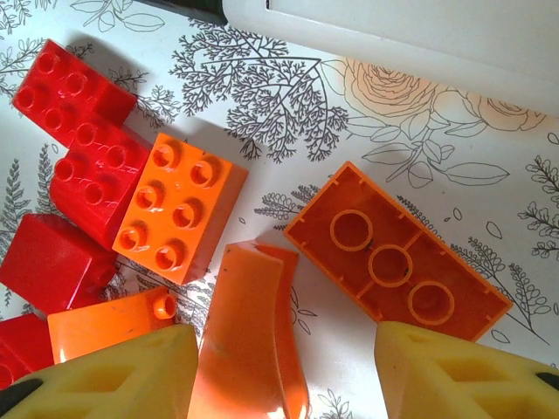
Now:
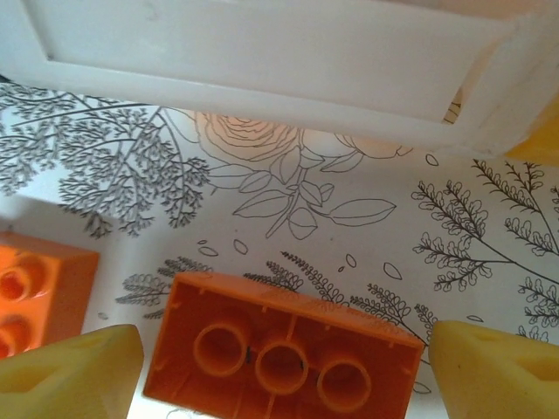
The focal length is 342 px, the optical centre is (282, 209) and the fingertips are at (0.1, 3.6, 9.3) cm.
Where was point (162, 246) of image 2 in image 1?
[298, 174]
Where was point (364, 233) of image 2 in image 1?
[474, 193]
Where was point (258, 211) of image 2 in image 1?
[384, 159]
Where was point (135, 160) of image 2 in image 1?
[290, 102]
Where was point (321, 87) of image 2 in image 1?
[484, 51]
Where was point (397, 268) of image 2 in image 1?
[499, 228]
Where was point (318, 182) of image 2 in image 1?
[440, 143]
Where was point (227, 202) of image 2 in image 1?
[358, 147]
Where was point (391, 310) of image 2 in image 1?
[486, 263]
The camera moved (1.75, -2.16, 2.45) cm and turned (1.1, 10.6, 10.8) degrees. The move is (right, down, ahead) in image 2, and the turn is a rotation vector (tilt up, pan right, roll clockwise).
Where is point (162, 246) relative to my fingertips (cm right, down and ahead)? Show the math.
Same point in image 1: (298, 174)
Lens distortion: small
Without the rotation = (298, 174) rotated by (-1.1, -10.6, -10.8) degrees = (228, 184)
Disparity in x = 228 - 162 = 66 px
Pixels from centre = 228 - 282 = -54 px
Depth = (focal length * move right - pixels from centre * move ahead) / disparity = (342 * 1.75 - (-54) * 2.45) / 66 = (598.5 - (-132.3)) / 66 = 730.8 / 66 = 11.1 cm
Right of the camera = (x - centre x) * depth / focal length = (162 - 282) * 11.1 / 342 = -3.9 cm
Down from the camera = (y - centre y) * depth / focal length = (246 - 209) * 11.1 / 342 = 1.2 cm
Offset = (right, down, depth) - fingertips = (-3.9, 1.2, 11.1) - (0.1, 3.6, 9.3) = (-4.0, -2.4, 1.8) cm
Is that point where the fingertips would close? no
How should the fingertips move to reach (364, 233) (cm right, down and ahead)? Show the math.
Same point in image 1: (474, 193)
Lens distortion: small
Without the rotation = (474, 193) rotated by (-1.1, -10.6, -10.8) degrees = (393, 173)
Disparity in y = 173 - 233 = -60 px
Pixels from centre = 173 - 209 = -36 px
Depth = (focal length * move down - pixels from centre * move ahead) / disparity = (342 * (-2.16) - (-36) * 2.45) / (-60) = (-738.72 - (-88.2)) / (-60) = -650.52 / (-60) = 10.8 cm
Right of the camera = (x - centre x) * depth / focal length = (364 - 282) * 10.8 / 342 = 2.6 cm
Down from the camera = (y - centre y) * depth / focal length = (233 - 209) * 10.8 / 342 = 0.8 cm
Offset = (right, down, depth) - fingertips = (2.6, 0.8, 10.8) - (0.1, 3.6, 9.3) = (2.5, -2.8, 1.5) cm
Is that point where the fingertips would close? no
